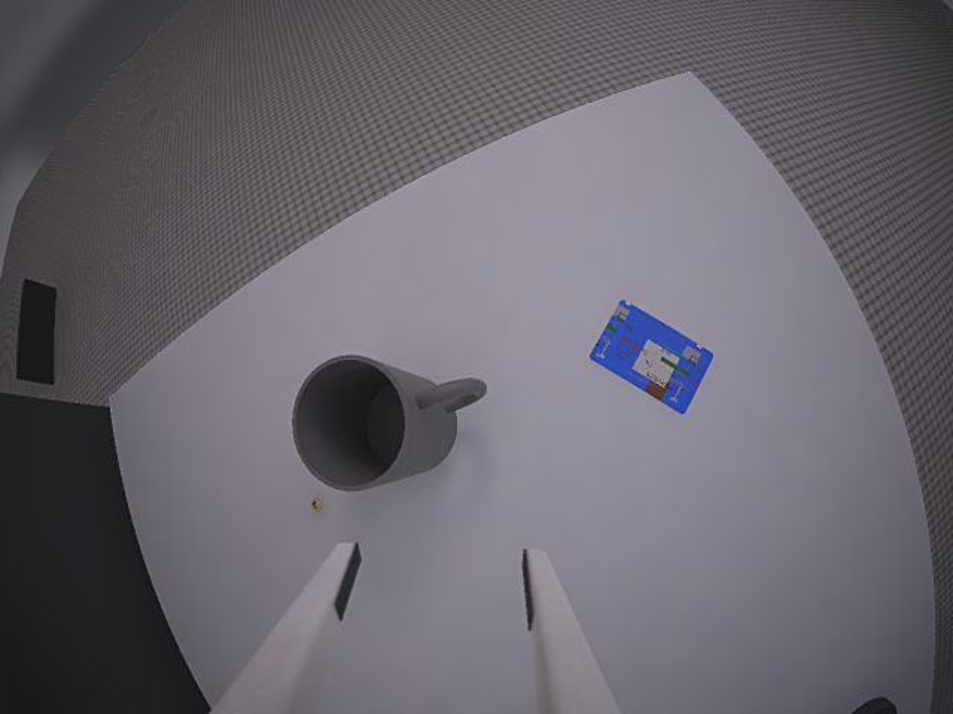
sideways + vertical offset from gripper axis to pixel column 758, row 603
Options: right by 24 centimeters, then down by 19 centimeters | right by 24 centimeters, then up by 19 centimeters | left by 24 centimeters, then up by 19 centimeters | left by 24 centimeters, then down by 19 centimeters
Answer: right by 24 centimeters, then down by 19 centimeters
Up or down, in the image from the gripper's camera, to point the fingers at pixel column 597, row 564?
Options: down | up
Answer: down
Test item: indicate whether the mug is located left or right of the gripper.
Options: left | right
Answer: left
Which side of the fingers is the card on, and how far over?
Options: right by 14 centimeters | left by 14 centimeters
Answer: right by 14 centimeters
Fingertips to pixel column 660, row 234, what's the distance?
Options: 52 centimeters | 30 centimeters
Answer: 30 centimeters
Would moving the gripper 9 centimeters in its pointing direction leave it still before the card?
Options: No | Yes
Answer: Yes
